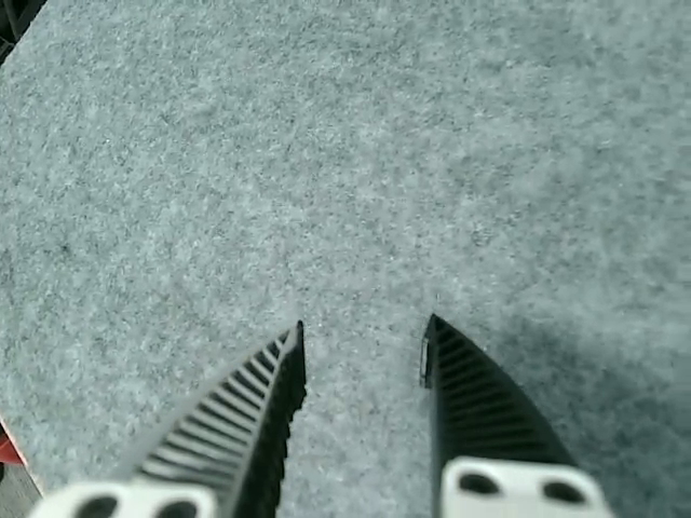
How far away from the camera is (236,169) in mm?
215

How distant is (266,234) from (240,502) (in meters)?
0.134

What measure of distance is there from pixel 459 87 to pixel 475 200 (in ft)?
0.154

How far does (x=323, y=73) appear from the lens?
0.212m

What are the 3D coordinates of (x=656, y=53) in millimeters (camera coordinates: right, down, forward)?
(102, -68, 159)

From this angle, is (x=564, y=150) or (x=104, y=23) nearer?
(x=564, y=150)

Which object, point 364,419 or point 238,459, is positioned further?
point 364,419

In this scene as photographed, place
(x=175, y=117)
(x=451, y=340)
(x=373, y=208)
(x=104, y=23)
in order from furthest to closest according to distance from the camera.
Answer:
(x=104, y=23) > (x=175, y=117) > (x=373, y=208) > (x=451, y=340)

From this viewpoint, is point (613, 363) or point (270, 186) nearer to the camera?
point (613, 363)

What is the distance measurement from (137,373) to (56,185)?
12.5 cm

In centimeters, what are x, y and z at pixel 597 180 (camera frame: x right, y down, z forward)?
(8.1, -2.5, 15.5)

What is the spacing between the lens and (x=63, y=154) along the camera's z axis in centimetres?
26.7

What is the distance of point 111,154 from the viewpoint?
0.251 meters

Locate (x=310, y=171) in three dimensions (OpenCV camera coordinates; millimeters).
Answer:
(-14, -36, 199)

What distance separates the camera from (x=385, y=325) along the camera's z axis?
16.7 centimetres

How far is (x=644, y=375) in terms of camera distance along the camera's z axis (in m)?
0.135

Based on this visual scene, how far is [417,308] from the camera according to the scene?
0.165 metres

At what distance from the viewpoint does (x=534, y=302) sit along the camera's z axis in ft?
0.496

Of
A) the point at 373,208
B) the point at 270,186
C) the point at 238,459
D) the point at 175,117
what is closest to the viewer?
the point at 238,459

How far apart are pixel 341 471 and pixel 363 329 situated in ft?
0.151

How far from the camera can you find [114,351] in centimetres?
21.0

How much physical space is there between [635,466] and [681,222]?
70mm

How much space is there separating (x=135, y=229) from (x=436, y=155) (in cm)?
14.2
